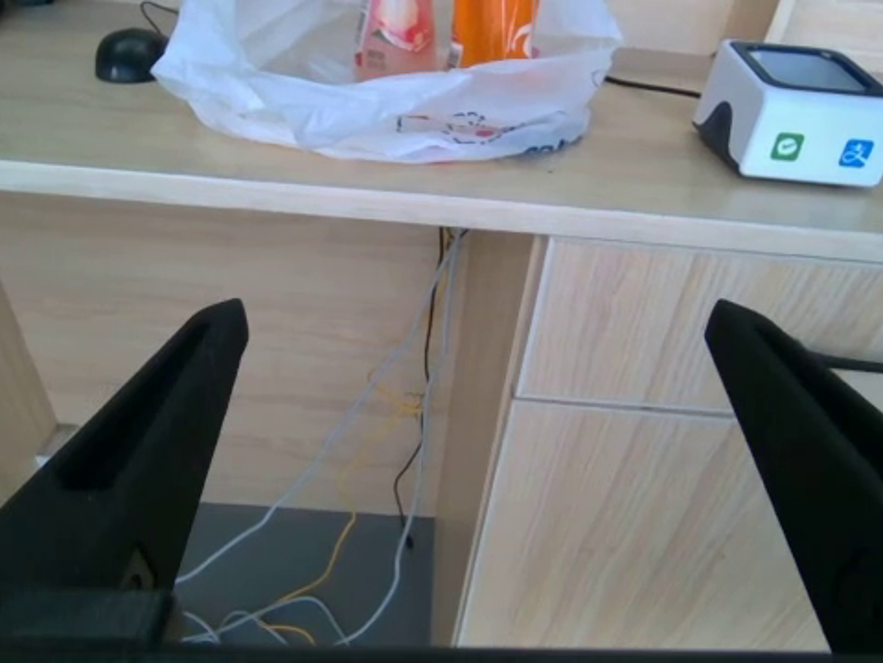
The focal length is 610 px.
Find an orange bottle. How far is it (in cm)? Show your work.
Pixel: (488, 37)
Edges: (455, 34), (532, 34)
Size in pixels = 532 − 455 = 77 px
Physical size ≈ 5.4 cm
Depth = focal length × physical size ÷ size in pixels = 610 × 5.4 ÷ 77 = 42.8 cm
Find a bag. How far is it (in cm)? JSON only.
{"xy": [484, 122], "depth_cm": 38.6}
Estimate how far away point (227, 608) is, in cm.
114.4
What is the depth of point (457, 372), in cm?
89.1
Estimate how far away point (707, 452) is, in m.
0.492
